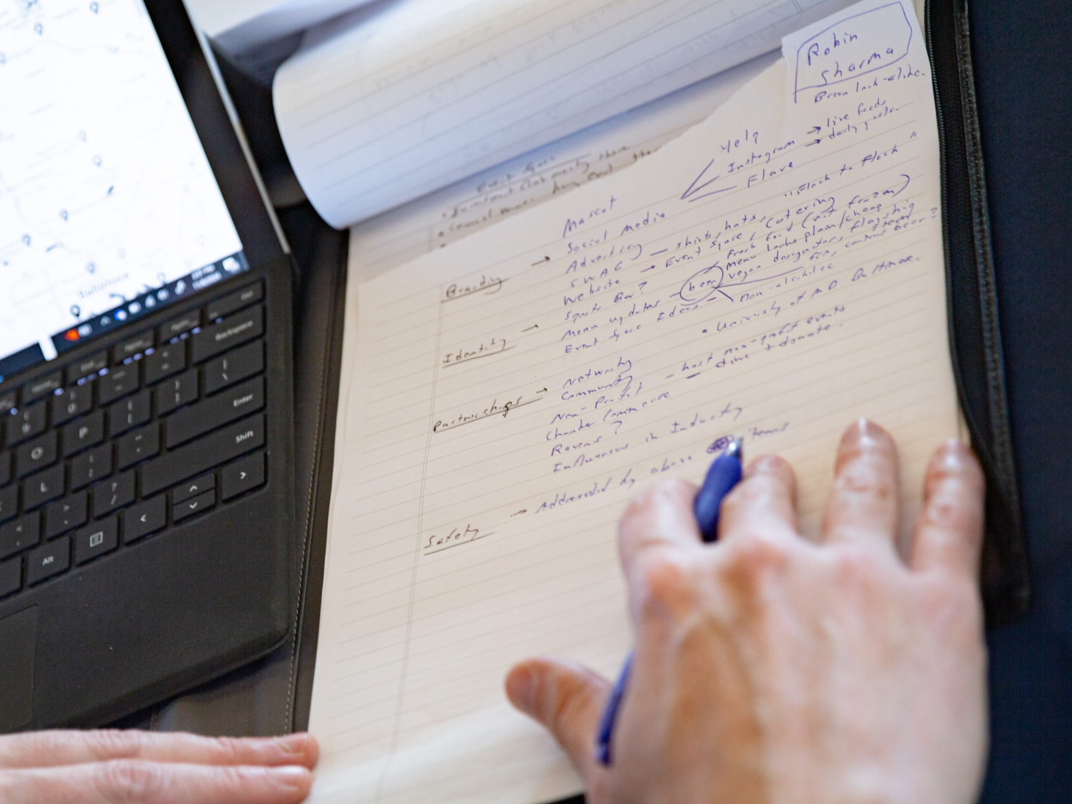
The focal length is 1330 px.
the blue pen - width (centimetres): 0.9
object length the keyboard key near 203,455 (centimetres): 4.9
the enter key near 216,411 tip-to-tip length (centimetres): 3.9
